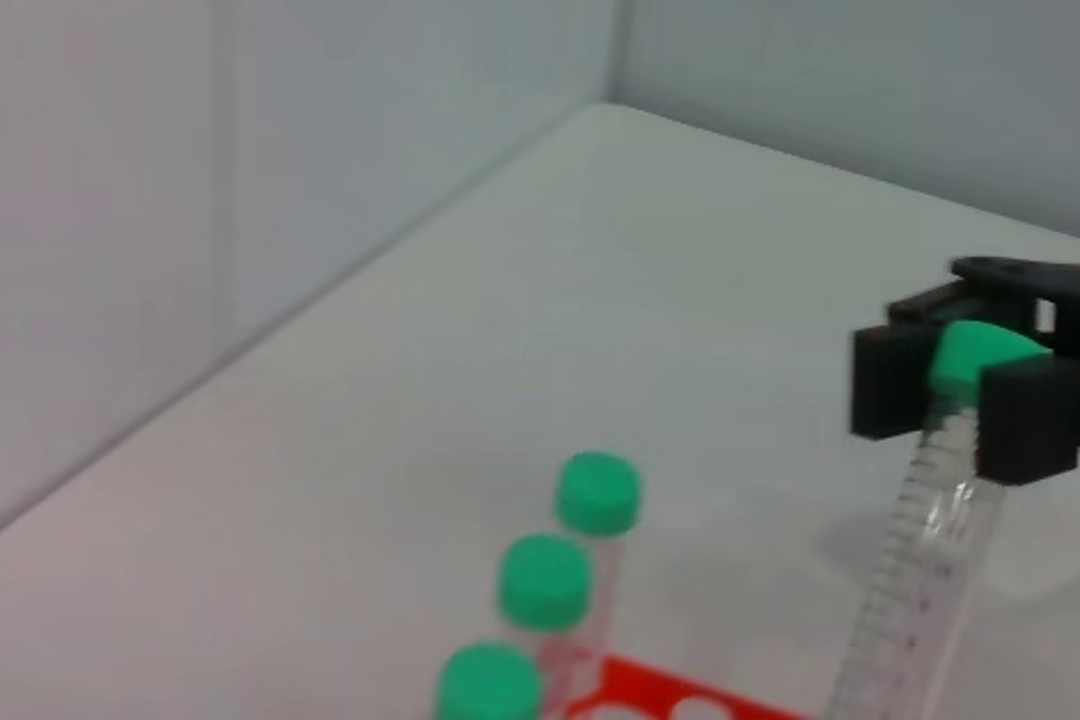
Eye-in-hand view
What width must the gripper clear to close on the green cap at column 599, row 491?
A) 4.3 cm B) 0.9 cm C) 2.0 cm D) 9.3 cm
C
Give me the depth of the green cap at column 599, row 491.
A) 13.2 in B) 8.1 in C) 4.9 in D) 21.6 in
A
